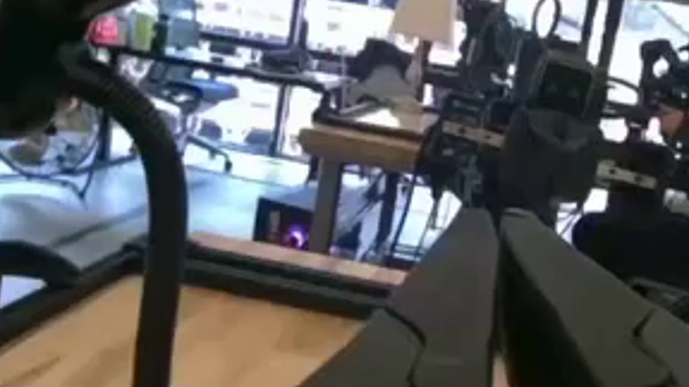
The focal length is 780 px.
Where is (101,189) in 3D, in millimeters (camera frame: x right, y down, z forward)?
(-1304, -33, 4396)

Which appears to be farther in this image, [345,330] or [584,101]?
[345,330]

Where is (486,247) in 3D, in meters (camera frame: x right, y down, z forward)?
(0.017, 0.006, 0.093)

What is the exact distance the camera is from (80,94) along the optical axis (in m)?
0.430

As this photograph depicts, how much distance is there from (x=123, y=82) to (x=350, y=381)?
39.5cm

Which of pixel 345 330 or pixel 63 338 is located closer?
pixel 63 338

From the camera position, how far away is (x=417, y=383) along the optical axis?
6.2cm

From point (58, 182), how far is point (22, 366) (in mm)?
4003

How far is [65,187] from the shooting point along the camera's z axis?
14.263 feet

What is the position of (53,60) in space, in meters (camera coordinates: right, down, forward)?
(-0.154, -0.072, 0.426)

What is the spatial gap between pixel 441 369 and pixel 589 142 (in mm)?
559

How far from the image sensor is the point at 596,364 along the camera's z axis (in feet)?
0.214

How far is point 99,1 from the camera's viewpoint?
434mm

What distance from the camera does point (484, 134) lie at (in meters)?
0.574

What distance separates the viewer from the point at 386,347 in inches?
2.69

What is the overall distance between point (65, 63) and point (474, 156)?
0.982ft

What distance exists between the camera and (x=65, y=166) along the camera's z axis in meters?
4.492

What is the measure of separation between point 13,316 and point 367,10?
4138 millimetres

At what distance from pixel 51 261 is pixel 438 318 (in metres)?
0.719

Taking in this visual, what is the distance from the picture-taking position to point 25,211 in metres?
3.899
